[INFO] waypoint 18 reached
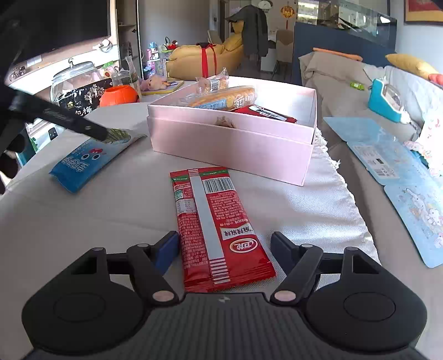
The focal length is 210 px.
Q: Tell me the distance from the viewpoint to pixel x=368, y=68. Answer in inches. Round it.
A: 43 inches.
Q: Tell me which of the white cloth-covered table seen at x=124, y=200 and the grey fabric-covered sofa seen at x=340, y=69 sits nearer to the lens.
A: The white cloth-covered table.
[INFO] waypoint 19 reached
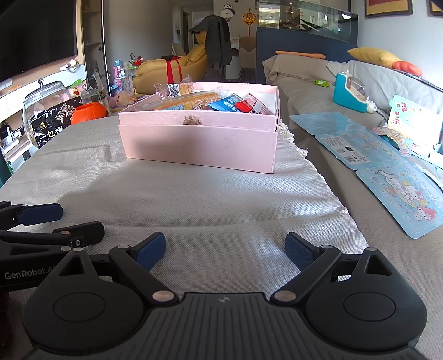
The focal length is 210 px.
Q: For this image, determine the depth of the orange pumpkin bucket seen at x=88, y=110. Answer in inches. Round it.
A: 22 inches.
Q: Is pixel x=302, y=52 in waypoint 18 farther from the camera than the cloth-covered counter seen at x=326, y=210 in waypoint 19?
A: Yep.
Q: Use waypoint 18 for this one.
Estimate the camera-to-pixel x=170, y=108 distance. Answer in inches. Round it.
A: 9 inches.
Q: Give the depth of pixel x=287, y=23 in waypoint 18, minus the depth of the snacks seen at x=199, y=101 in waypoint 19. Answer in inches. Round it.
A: 131 inches.
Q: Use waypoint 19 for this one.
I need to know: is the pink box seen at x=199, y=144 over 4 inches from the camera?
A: Yep.
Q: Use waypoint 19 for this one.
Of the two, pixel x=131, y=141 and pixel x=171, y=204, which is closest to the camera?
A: Pixel x=171, y=204.
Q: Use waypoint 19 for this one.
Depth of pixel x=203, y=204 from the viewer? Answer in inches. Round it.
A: 7 inches.
